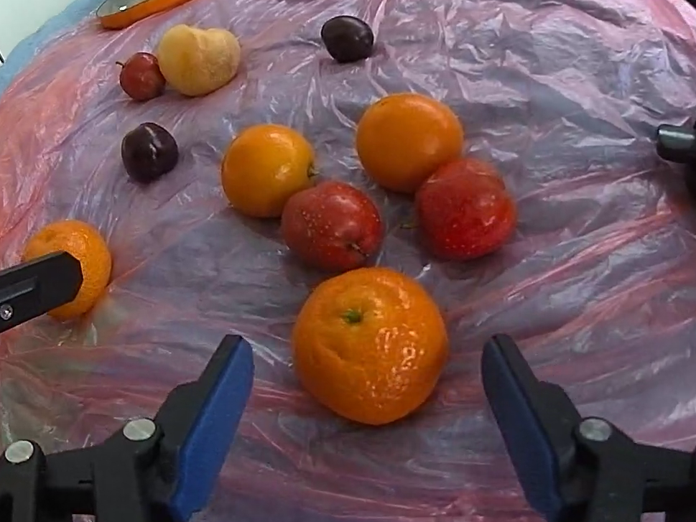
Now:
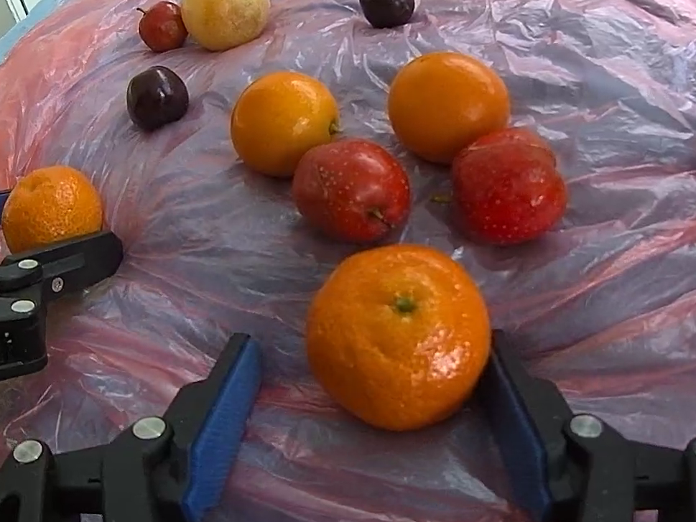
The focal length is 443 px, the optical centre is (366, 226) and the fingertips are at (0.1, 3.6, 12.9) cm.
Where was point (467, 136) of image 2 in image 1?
[427, 169]
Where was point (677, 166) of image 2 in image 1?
[622, 170]
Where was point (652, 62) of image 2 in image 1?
[597, 70]
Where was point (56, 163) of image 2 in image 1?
[63, 217]
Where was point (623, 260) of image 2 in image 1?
[573, 262]
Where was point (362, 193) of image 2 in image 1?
[340, 229]
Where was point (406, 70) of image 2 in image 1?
[370, 113]
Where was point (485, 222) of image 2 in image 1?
[446, 243]
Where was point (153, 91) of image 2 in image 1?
[145, 146]
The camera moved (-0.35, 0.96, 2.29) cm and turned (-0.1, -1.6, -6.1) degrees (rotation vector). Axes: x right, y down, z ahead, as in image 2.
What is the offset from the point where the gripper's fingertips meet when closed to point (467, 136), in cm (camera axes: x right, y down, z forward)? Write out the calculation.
Match in image 1: (427, 169)
Lens distortion: small
Without the rotation = (427, 169) rotated by (0.1, 1.6, 6.1) degrees = (445, 175)
Parallax in y = 175 - 136 = 39 px
Pixels from centre = 175 - 226 = -51 px
Depth = (focal length * move down - pixels from centre * move ahead) / parallax = (443 * 0.96 - (-51) * 2.29) / 39 = (425.28 - (-116.79)) / 39 = 542.07 / 39 = 13.9 cm
Right of the camera ~ 3.3 cm
Down from the camera ~ -2.9 cm
From the fingertips = (right, down, depth) - fingertips = (3.3, -2.9, 13.9) - (0.1, 3.6, 12.9) = (3.2, -6.5, 1.0) cm
Between the fingers? no
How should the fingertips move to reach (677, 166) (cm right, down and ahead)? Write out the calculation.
Match in image 1: (622, 170)
Lens distortion: too large to triangulate
Estimated depth ~ 12.9 cm
Right of the camera ~ 11.2 cm
Down from the camera ~ -2.2 cm
From the fingertips = (right, down, depth) - fingertips = (11.2, -2.2, 12.9) - (0.1, 3.6, 12.9) = (11.1, -5.8, 0.0) cm
Between the fingers? no
